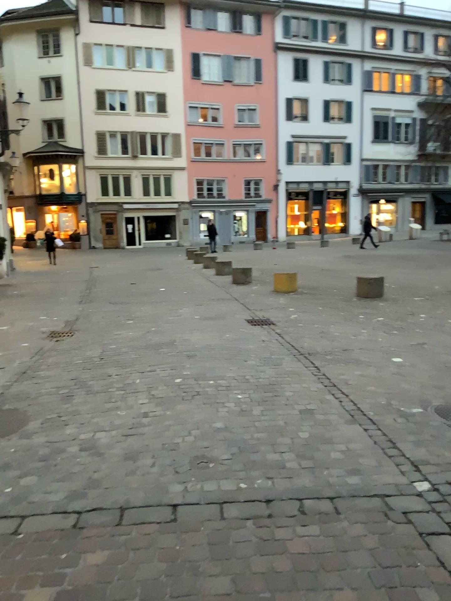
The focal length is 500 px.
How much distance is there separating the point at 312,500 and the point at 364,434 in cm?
92

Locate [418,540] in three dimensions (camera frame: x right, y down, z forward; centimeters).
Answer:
(83, 106, 213)

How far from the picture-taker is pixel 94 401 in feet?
13.2

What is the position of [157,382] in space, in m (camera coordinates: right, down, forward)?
(-0.60, 0.80, 4.44)

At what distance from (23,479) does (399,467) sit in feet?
6.95

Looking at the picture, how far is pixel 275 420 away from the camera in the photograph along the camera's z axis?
351cm

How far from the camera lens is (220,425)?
11.3 ft

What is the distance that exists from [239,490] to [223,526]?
12.6 inches

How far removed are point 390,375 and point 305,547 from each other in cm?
261

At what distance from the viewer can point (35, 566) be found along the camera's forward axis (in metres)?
2.03

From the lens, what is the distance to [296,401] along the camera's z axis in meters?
3.88

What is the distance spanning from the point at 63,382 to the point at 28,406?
57cm

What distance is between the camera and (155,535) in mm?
2211

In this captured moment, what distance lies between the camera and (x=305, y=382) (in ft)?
14.3

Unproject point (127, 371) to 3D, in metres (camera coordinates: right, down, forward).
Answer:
(-0.95, 0.75, 4.82)

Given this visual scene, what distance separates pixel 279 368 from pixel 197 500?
2393 millimetres

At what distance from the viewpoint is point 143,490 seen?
8.54ft

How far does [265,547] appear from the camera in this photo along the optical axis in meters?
2.10
